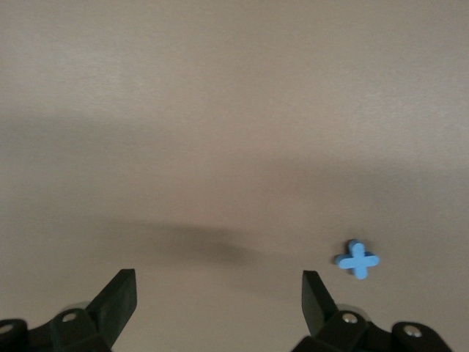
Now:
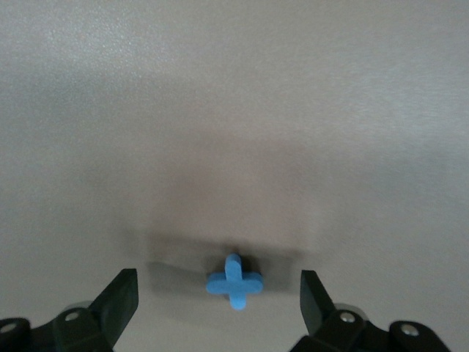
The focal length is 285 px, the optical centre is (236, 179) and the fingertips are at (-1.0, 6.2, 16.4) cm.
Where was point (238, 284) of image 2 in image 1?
[362, 260]
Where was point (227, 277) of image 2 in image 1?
[354, 255]
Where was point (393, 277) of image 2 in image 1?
out of view
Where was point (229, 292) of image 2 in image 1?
[355, 267]
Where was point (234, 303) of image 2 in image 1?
[358, 275]
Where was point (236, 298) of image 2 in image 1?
[360, 271]
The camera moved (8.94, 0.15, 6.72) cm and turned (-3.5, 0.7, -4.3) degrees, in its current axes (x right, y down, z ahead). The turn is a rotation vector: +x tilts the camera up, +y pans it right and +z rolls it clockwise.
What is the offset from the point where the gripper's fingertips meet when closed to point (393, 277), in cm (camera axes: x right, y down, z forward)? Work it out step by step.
Match in image 1: out of view, so can't triangulate
Depth by eye ≈ 15.5 cm
Right of the camera = (x − centre x) × depth ÷ focal length = (393 − 236) × 15.5 ÷ 285 = 8.5 cm
Down from the camera = (y − centre y) × depth ÷ focal length = (277 − 179) × 15.5 ÷ 285 = 5.3 cm
Offset = (right, down, depth) − fingertips = (8.5, 5.3, 15.5) − (-1.0, 6.2, 16.4) = (9.5, -0.9, -0.9) cm
Between the fingers? no
